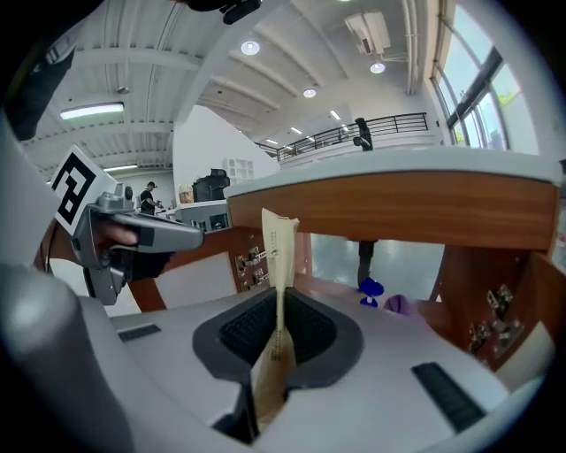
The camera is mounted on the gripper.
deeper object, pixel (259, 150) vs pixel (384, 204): pixel (259, 150)
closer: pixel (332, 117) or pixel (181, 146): pixel (181, 146)
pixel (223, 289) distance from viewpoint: 0.29m
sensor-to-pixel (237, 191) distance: 0.28m
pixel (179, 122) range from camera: 1.98m
